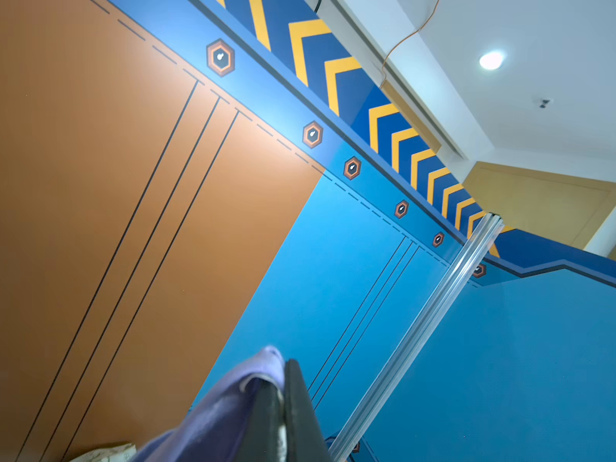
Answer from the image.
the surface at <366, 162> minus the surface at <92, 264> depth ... 0.183 m
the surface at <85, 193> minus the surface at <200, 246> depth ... -0.112 m
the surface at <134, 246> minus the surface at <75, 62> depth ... 0.108 m
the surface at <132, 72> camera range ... 0.340 m
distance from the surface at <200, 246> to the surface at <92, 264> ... 0.172 m
